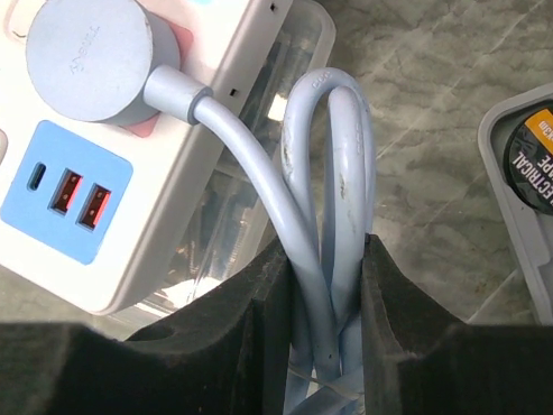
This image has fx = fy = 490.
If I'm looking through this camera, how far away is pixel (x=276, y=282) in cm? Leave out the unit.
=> 10.7
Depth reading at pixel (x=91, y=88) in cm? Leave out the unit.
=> 12.8
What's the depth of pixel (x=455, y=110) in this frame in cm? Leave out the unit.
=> 19.7
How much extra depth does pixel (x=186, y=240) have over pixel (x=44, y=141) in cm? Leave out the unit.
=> 7.7
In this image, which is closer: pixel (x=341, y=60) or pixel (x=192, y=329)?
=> pixel (x=192, y=329)
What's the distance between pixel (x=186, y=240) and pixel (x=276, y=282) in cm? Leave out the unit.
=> 12.8
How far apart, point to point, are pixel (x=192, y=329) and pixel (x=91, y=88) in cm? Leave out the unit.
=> 7.7
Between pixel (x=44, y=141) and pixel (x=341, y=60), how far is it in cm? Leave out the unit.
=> 11.9
